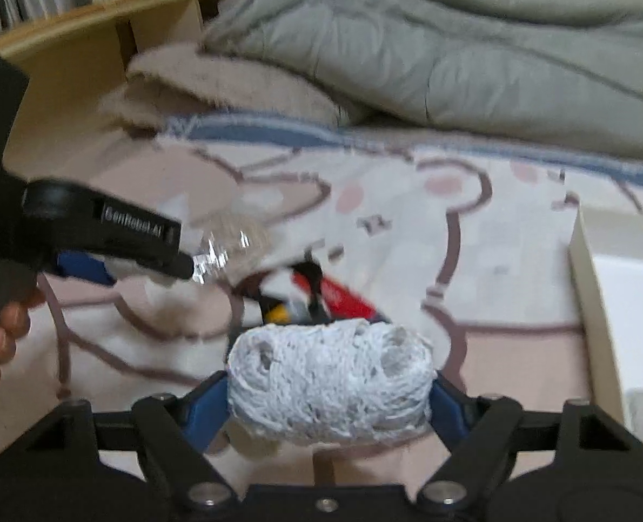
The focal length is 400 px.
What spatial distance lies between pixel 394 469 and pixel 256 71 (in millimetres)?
631

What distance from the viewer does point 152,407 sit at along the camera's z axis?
3.31 inches

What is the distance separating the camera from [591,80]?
1.704 feet

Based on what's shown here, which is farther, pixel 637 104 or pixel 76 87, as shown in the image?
pixel 76 87

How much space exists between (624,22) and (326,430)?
3.656 feet

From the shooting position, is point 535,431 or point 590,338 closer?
point 535,431

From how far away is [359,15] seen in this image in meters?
0.653

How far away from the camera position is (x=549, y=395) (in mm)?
221

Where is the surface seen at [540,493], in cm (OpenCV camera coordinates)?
(3.4, 3.6, 4.9)

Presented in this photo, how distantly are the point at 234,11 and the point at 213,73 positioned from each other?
0.118 metres

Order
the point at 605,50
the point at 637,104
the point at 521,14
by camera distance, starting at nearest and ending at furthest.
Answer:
the point at 637,104 < the point at 605,50 < the point at 521,14

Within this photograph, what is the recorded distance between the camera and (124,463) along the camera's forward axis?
0.650 feet

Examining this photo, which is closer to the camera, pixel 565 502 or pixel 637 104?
pixel 565 502

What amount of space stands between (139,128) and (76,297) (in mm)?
534

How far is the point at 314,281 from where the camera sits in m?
0.246

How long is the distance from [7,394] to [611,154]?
848 mm

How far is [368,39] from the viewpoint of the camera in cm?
61.0

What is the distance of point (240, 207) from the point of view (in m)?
0.480

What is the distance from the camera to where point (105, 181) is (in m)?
0.518

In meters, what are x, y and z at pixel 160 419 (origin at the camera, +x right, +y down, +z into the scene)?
(-0.035, 0.034, 0.078)

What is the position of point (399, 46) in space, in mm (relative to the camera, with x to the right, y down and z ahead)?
(130, -370, 611)

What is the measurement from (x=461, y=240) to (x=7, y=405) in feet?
1.446

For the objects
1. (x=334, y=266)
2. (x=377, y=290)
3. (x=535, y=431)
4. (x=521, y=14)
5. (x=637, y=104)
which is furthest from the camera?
(x=521, y=14)
